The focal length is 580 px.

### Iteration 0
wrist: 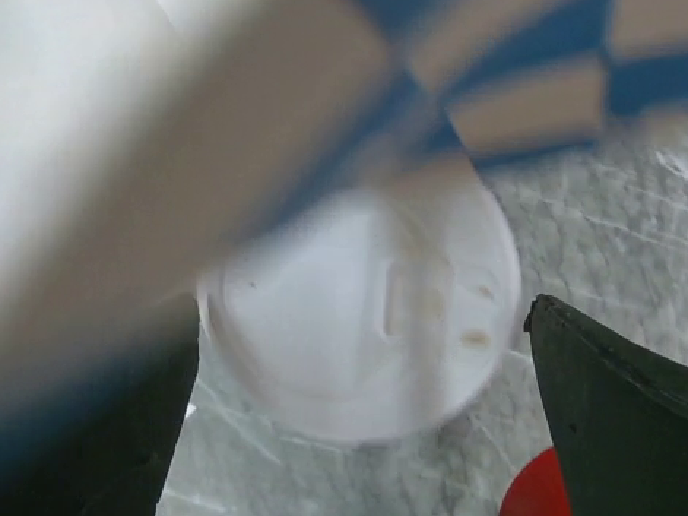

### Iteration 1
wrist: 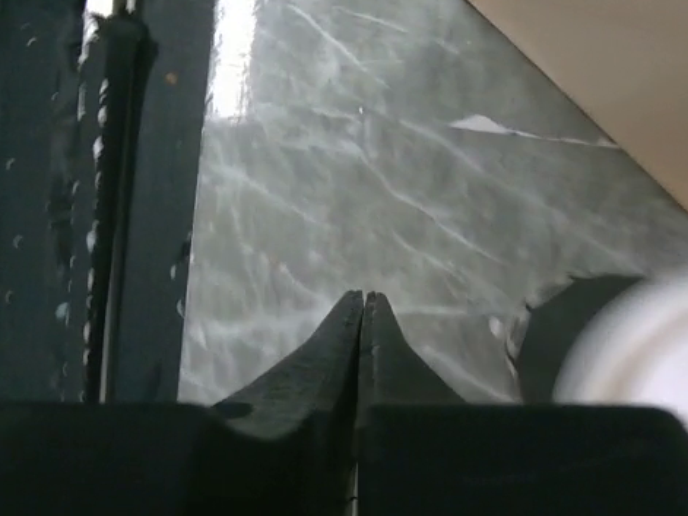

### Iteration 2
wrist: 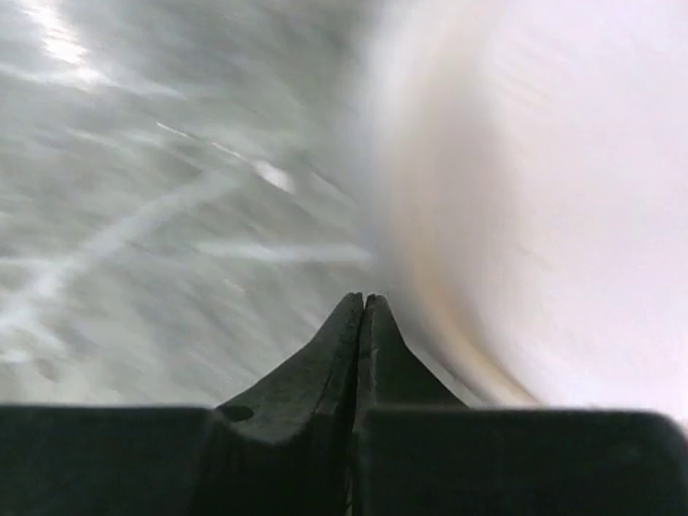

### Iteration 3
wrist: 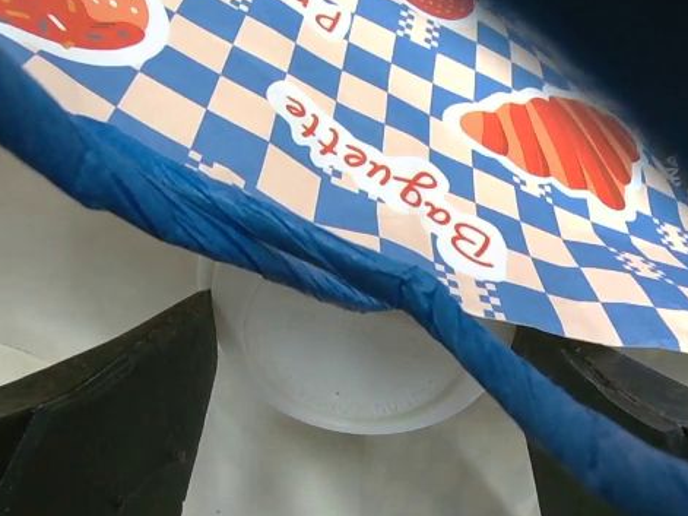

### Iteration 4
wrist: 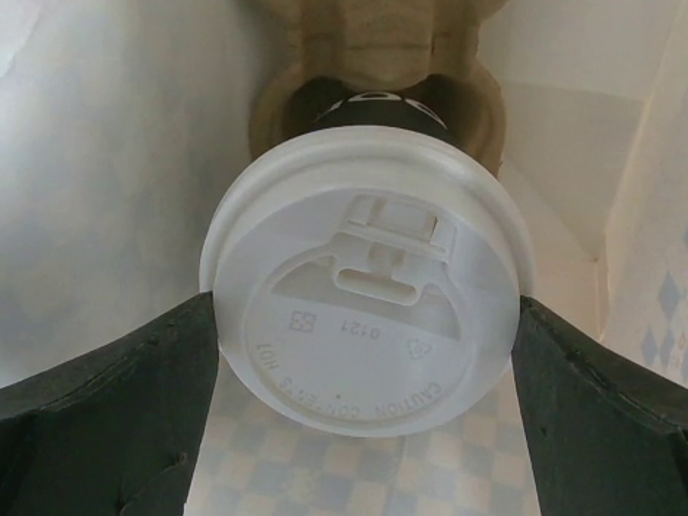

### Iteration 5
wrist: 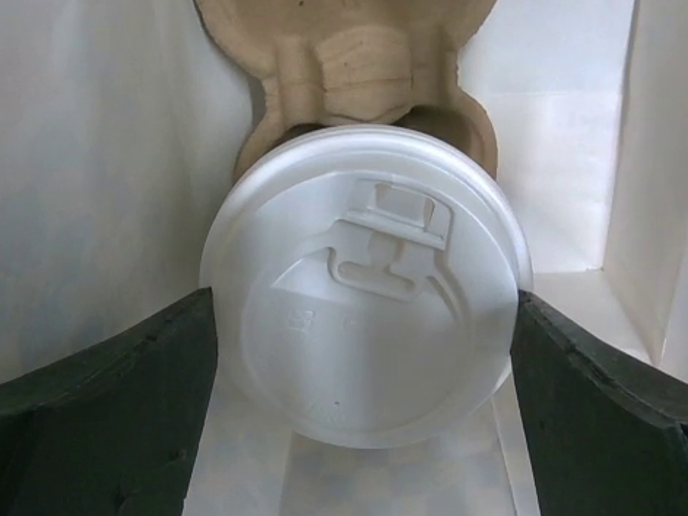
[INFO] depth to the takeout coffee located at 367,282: 5.4 inches
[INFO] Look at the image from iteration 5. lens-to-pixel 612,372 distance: 3.5 inches
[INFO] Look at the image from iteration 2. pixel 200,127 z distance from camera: 7.0 inches
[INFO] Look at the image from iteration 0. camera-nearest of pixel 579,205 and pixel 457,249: pixel 457,249
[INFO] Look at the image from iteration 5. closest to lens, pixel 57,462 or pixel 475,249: pixel 57,462
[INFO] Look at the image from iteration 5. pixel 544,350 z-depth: 4.6 inches
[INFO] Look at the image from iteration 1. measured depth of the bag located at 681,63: 6.5 inches
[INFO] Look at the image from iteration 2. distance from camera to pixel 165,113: 6.9 inches
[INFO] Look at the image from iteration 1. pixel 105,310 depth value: 9.9 inches
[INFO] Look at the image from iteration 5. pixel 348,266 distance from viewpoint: 5.3 inches
